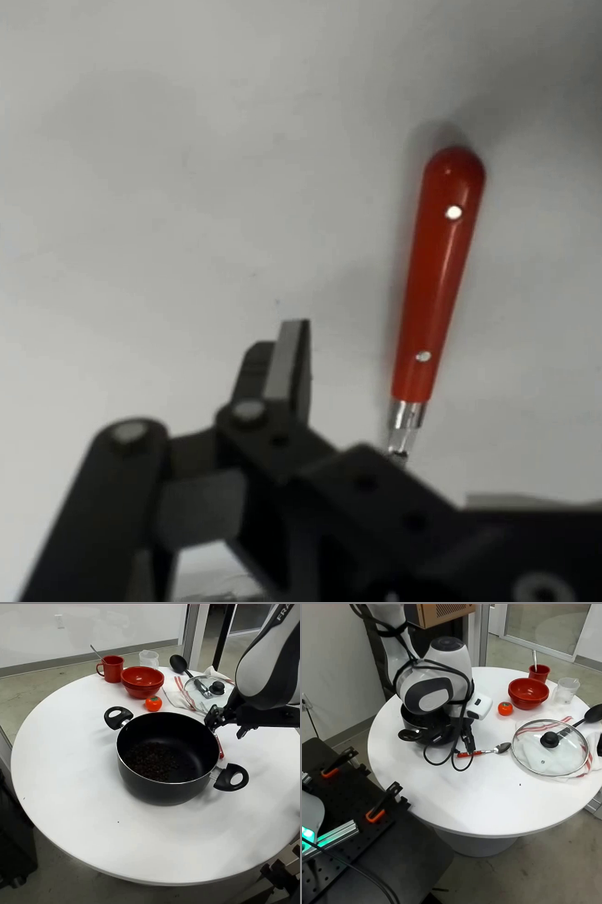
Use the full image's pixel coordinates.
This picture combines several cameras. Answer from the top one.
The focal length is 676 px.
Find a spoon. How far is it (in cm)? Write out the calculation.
Position in the image: (437, 283)
Opposite edges: (402, 298), (453, 307)
Size in pixels = sqrt((453 - 402)^2 + (307 - 298)^2) = 52 px
Actual size ≈ 1.6 cm
Depth = focal length * actual size / size in pixels = 676 * 1.6 / 52 = 20.8 cm
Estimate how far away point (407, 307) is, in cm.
21.4
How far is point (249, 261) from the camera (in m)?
0.206
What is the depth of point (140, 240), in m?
0.199
